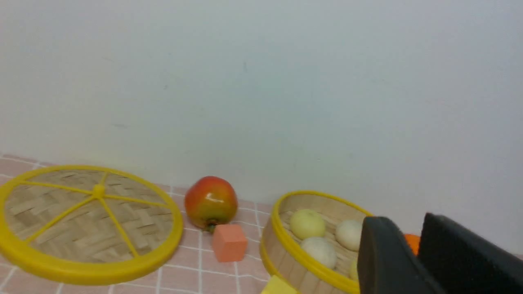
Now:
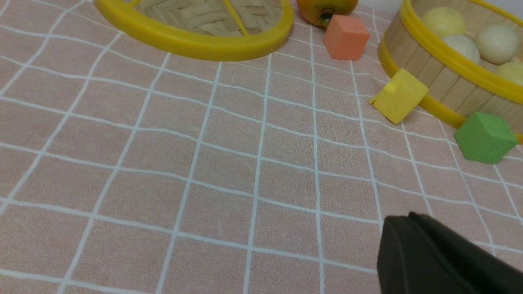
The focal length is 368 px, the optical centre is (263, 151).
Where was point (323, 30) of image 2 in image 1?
[211, 234]
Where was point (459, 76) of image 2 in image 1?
[319, 279]
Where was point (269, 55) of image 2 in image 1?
[160, 269]
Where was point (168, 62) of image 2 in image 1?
[60, 293]
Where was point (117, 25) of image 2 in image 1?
[12, 261]
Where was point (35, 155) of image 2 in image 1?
out of view
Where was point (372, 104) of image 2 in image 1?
out of view
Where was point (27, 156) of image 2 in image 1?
out of view
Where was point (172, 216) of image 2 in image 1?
out of view
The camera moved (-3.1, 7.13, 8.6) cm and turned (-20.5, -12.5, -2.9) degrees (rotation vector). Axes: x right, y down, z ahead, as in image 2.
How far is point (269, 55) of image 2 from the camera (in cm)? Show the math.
Match in image 1: (160, 269)
Lens distortion: small
Corrected for the turn = (160, 269) rotated by (20.5, 12.5, 2.9) degrees = (244, 128)
Disparity in y = 128 - 55 = 73 px
Pixels from centre = 128 - 151 = -23 px
Depth = (focal length × move down - pixels from centre × move ahead) / disparity = (368 × 7.13 - (-23) × 8.6) / 73 = (2623.84 - (-197.8)) / 73 = 2821.64 / 73 = 38.7 cm
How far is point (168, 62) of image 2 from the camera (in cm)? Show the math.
Match in image 1: (60, 293)
Lens distortion: small
Corrected for the turn = (60, 293) rotated by (20.5, 12.5, 2.9) degrees = (161, 142)
Disparity in y = 142 - 62 = 80 px
Pixels from centre = 142 - 151 = -9 px
Depth = (focal length × move down - pixels from centre × move ahead) / disparity = (368 × 7.13 - (-9) × 8.6) / 80 = (2623.84 - (-77.4)) / 80 = 2701.24 / 80 = 33.8 cm
